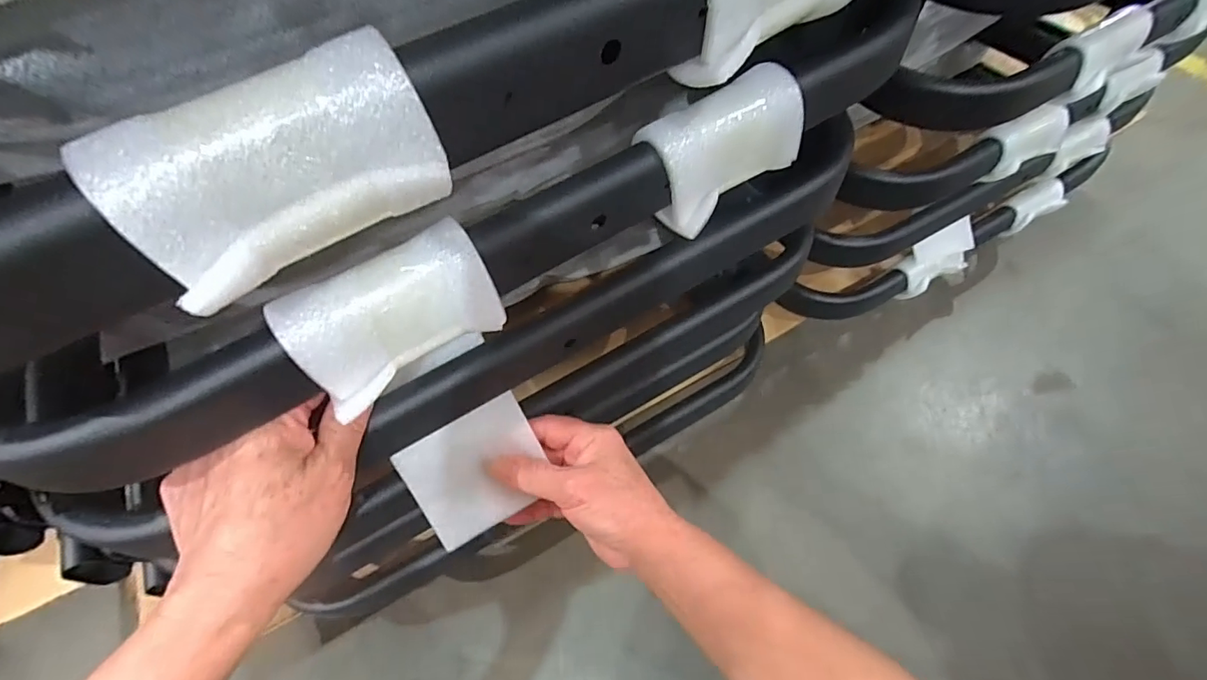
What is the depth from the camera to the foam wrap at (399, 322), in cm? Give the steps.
Edges: (298, 367), (479, 255)
Physical size across the line of sight: about 8.8 cm
Size in pixels = sqrt((479 - 298)^2 + (367 - 255)^2) = 213 px
Focal length: about 520 px
Depth = focal length * physical size / size in pixels = 520 * 8.8 / 213 = 21.5 cm
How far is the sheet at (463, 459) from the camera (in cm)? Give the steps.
Edges: (418, 506), (536, 438)
Physical size across the line of sight: about 8.4 cm
Size in pixels = sqrt((536 - 418)^2 + (506 - 438)^2) = 136 px
Depth = focal length * physical size / size in pixels = 520 * 8.4 / 136 = 32.1 cm
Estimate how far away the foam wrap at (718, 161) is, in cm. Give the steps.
Edges: (656, 213), (802, 133)
Physical size across the line of sight: about 8.4 cm
Size in pixels = sqrt((802 - 656)^2 + (213 - 133)^2) = 166 px
Depth = focal length * physical size / size in pixels = 520 * 8.4 / 166 = 26.3 cm
